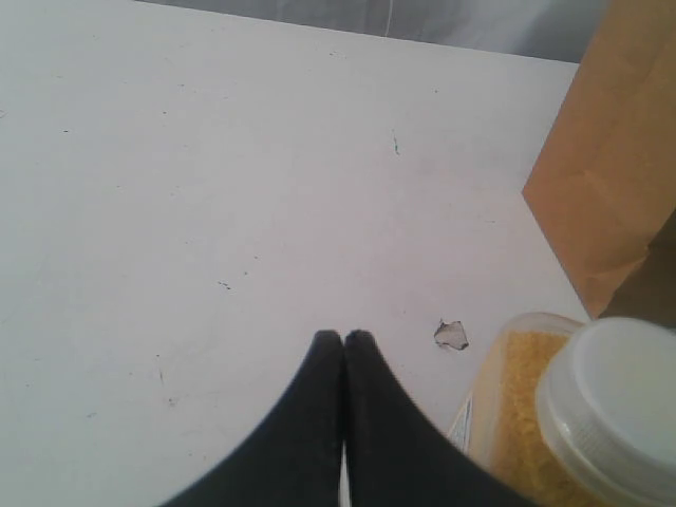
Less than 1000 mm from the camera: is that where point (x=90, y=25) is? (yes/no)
Yes.

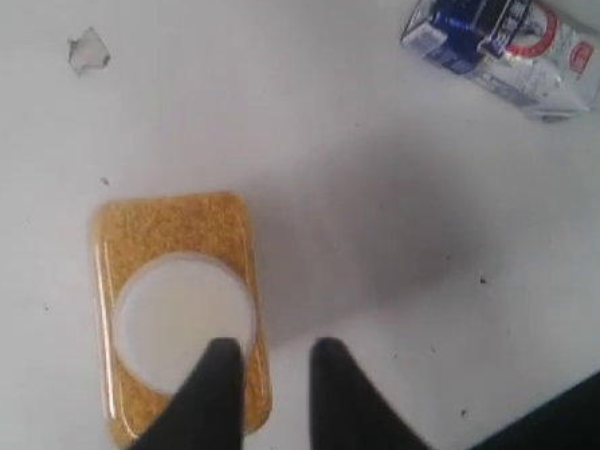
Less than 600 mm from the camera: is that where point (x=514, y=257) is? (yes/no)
Yes.

